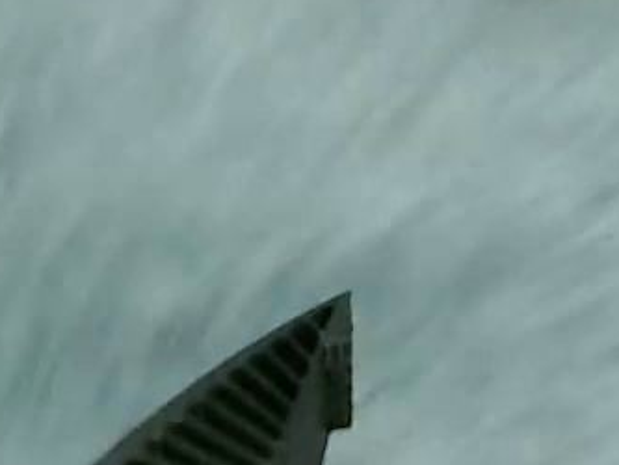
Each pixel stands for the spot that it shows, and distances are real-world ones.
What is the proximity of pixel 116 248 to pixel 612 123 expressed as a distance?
0.11m

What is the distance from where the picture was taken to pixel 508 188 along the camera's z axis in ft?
0.55

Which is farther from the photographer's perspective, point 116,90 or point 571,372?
point 116,90

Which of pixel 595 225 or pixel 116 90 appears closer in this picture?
pixel 595 225

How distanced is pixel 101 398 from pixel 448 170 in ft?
0.29

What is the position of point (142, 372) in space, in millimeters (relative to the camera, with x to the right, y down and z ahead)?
(-35, 30, 183)

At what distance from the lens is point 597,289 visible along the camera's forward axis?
0.541 feet

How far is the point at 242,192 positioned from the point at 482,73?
56 millimetres

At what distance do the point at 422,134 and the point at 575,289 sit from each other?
0.04 meters

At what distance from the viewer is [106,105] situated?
0.19 metres

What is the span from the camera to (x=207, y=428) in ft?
0.33

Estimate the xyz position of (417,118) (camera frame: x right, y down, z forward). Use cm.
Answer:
(2.2, -2.4, 17.3)

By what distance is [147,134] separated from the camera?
0.18 meters

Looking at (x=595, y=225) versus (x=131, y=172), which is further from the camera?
(x=131, y=172)

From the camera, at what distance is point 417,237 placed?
0.17 m

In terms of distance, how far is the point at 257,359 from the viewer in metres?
0.11

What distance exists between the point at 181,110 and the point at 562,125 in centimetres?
8.1

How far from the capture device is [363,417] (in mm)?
174

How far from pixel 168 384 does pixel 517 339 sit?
0.07 meters

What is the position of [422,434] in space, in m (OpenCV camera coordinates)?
(0.023, 0.041, 0.171)

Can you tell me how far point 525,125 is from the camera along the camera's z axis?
168mm
